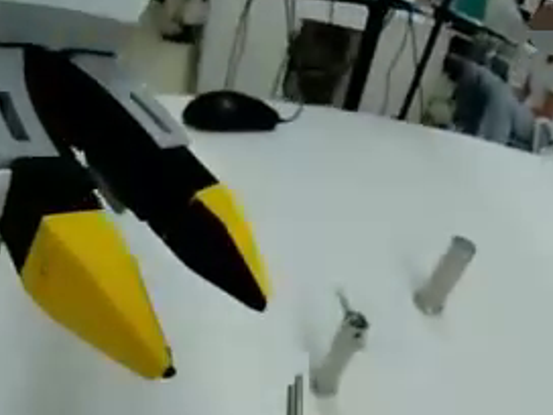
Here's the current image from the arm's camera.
Q: camera to the point at (501, 139) distance pls
A: 192.9 centimeters from the camera.
Q: camera to the point at (165, 1) distance pls
A: 335.8 centimeters from the camera.
Q: camera to the point at (145, 389) distance pls
A: 21.6 centimeters from the camera.
Q: camera to the point at (251, 361) distance pls
A: 24.7 centimeters from the camera.
Q: camera to the point at (509, 200) distance pls
A: 51.0 centimeters from the camera.
